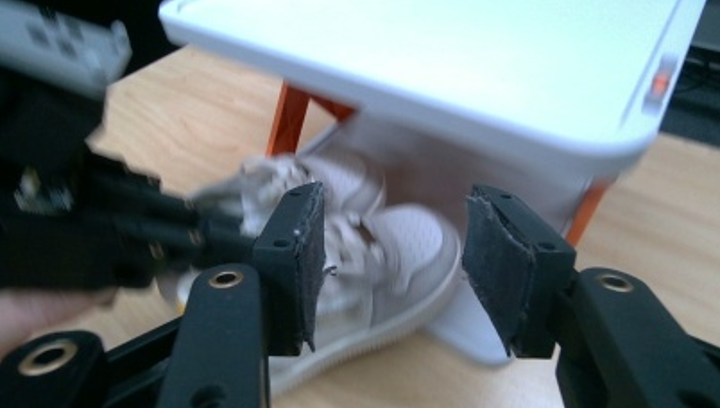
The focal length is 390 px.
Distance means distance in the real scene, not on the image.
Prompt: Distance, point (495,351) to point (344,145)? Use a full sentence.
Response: As the crow flies, point (495,351) to point (344,145) is 22.5 centimetres.

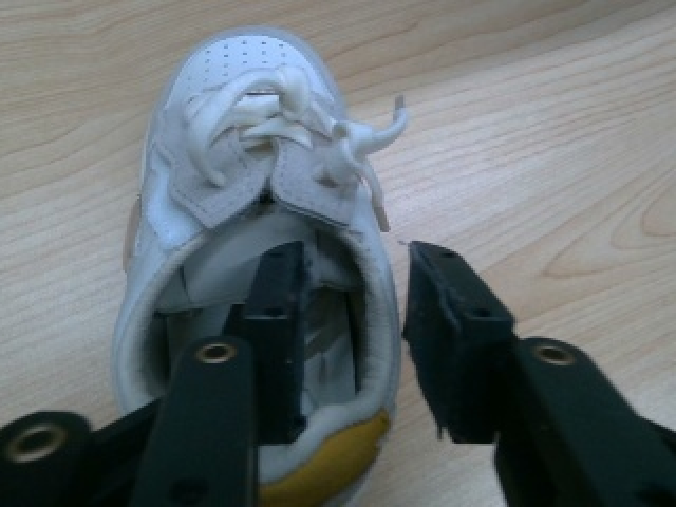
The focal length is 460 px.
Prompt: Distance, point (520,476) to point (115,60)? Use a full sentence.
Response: As the crow flies, point (520,476) to point (115,60) is 21.2 centimetres.

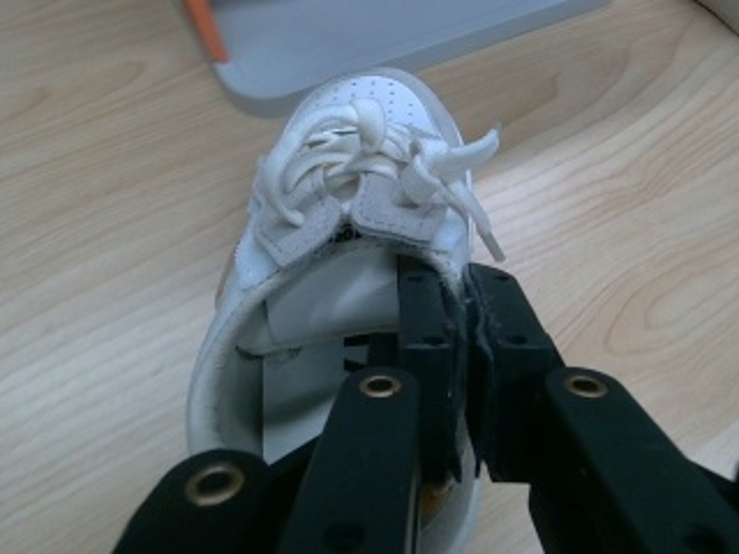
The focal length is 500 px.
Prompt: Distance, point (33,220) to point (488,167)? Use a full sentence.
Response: As the crow flies, point (33,220) to point (488,167) is 19.1 centimetres.

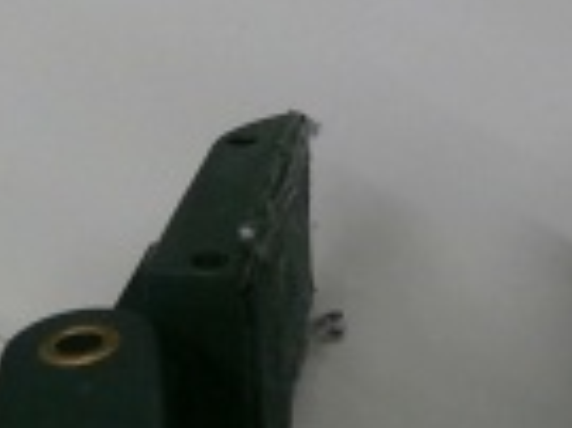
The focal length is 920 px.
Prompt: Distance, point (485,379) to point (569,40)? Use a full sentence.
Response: As the crow flies, point (485,379) to point (569,40) is 5.8 centimetres.

